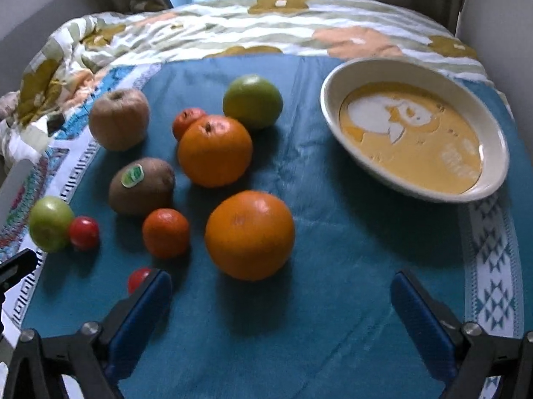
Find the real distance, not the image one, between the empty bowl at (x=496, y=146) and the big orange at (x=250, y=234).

9.9 inches.

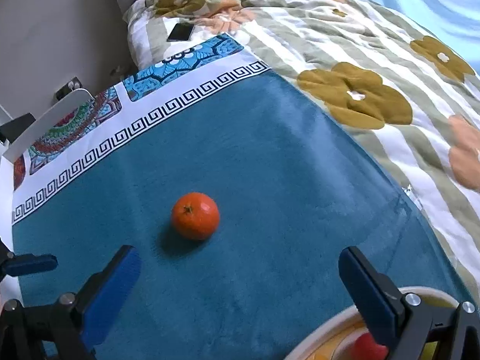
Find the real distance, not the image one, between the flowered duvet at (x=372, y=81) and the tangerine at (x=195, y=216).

22.7 inches.

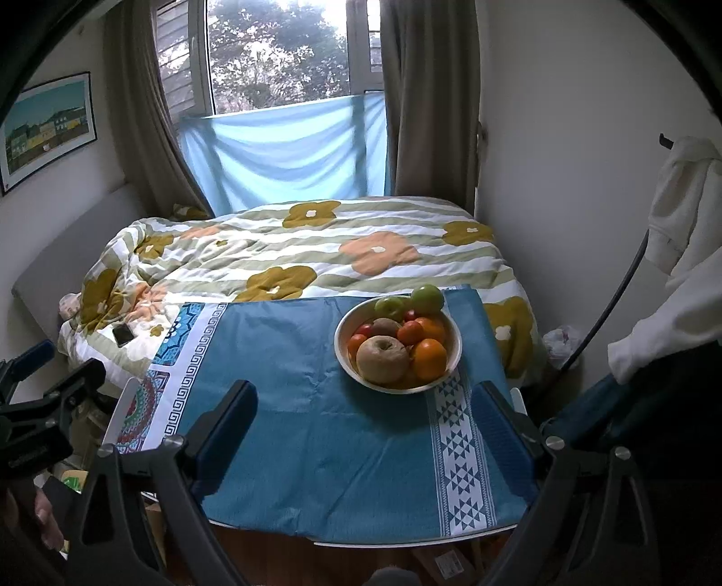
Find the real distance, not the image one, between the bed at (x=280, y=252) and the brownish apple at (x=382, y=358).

32.7 inches.

